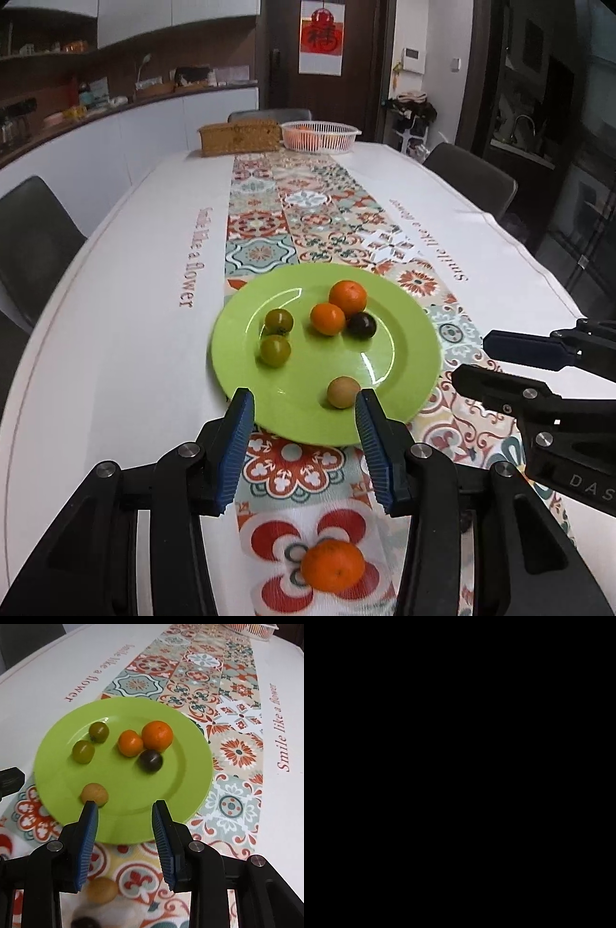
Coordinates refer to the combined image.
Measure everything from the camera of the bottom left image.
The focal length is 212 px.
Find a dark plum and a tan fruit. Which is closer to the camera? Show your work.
Dark plum: pixel (151, 761), depth ~ 24.3 cm
Tan fruit: pixel (93, 794), depth ~ 21.4 cm
Depths: 21.4 < 24.3
Closer: tan fruit
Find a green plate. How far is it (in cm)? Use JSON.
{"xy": [67, 781], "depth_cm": 24.5}
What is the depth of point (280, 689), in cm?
39.8
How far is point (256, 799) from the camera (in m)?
0.228
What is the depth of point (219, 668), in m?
0.441
